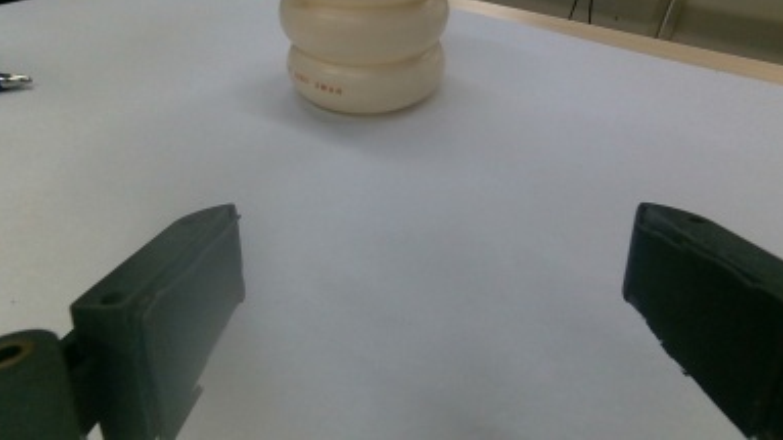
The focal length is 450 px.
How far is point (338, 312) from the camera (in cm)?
16.7
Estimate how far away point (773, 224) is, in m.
0.202
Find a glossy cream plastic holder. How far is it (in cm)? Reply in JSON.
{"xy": [362, 3], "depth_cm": 22.8}
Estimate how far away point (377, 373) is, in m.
0.148
